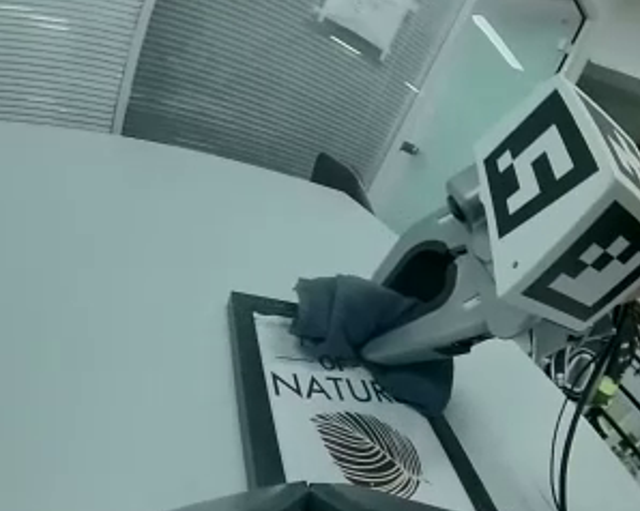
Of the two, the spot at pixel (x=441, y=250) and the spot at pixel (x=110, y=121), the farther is the spot at pixel (x=110, y=121).
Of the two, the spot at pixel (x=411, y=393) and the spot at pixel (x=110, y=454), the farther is the spot at pixel (x=411, y=393).
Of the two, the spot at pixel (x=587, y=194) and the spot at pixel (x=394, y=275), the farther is the spot at pixel (x=394, y=275).
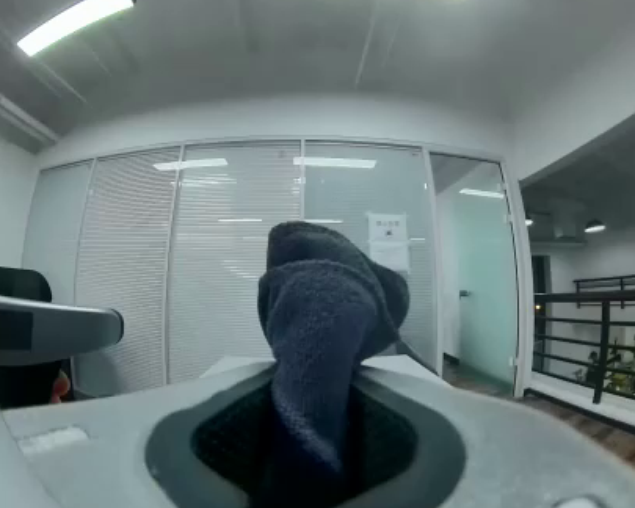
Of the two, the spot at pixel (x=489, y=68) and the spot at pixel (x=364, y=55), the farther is the spot at pixel (x=489, y=68).
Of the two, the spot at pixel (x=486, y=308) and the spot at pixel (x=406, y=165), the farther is the spot at pixel (x=486, y=308).
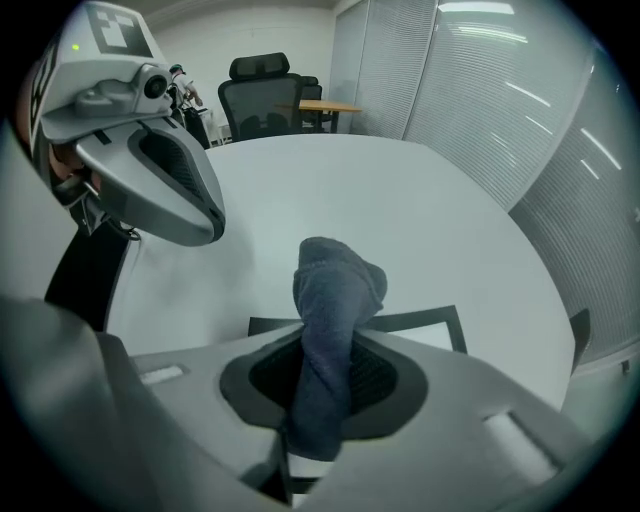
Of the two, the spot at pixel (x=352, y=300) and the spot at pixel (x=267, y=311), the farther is the spot at pixel (x=267, y=311).
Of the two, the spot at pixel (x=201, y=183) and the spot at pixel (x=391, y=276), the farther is the spot at pixel (x=391, y=276).
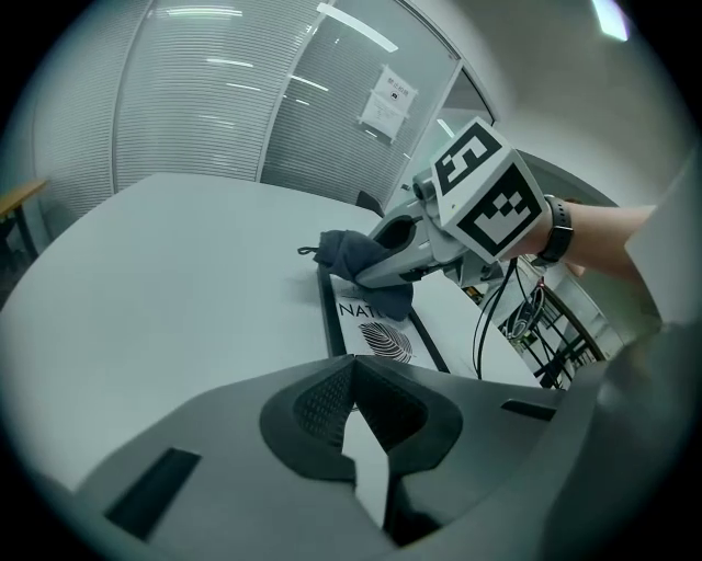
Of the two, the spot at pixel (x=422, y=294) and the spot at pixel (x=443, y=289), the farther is the spot at pixel (x=443, y=289).
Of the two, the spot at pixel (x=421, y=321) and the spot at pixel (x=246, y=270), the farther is the spot at pixel (x=421, y=321).
